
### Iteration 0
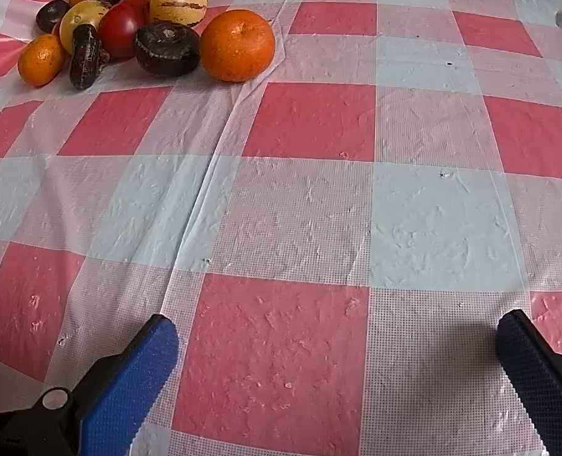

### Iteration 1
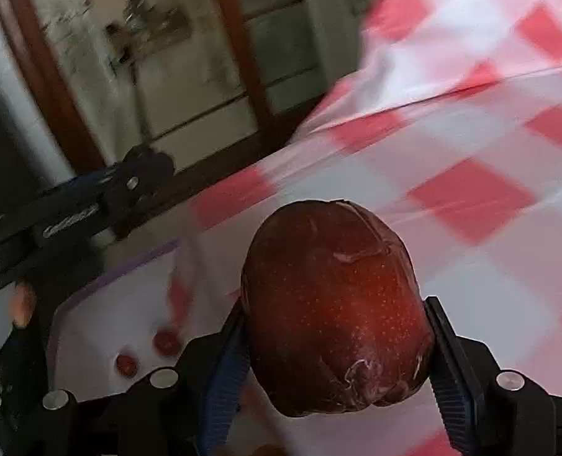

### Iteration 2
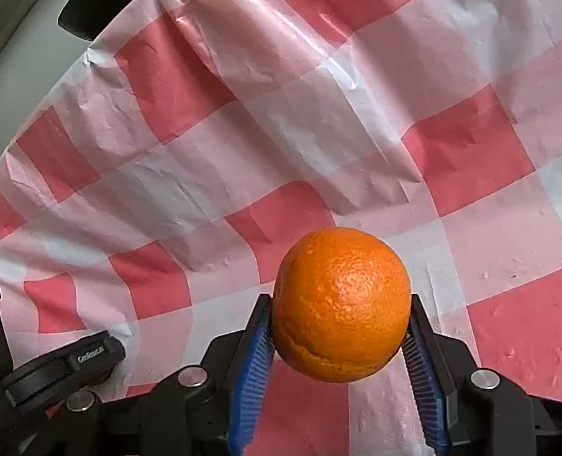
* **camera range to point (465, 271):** 6 inches
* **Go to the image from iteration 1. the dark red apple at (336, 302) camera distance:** 4 inches
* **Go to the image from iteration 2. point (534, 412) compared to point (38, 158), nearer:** point (534, 412)
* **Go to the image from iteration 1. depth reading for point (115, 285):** 17 inches
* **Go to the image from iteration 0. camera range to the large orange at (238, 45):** 7 inches
